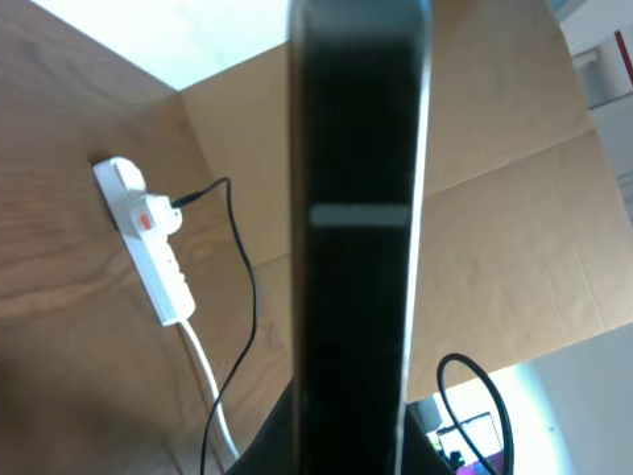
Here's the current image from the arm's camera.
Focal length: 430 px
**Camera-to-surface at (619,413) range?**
317.2 cm.

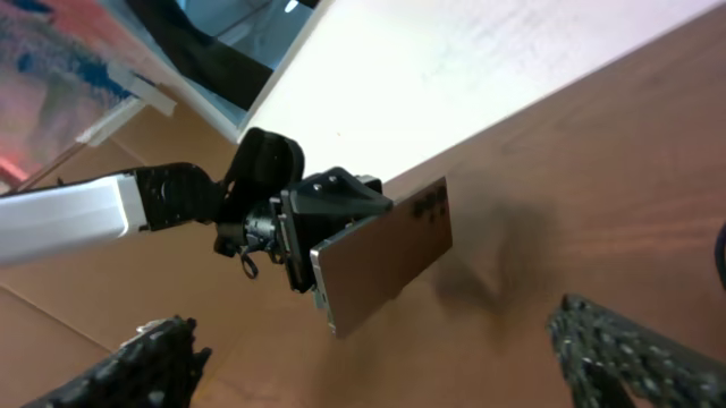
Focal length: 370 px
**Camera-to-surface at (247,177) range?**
37.8 cm.

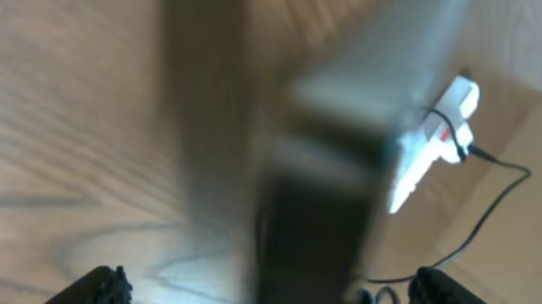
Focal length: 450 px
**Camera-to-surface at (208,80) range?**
31.3 cm.

